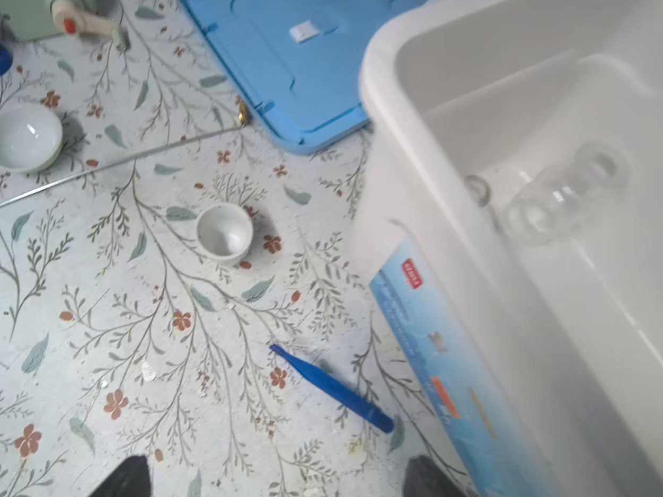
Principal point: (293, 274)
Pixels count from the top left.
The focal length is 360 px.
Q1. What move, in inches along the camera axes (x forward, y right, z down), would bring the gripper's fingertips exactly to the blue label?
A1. (3.8, 4.7, 1.6)

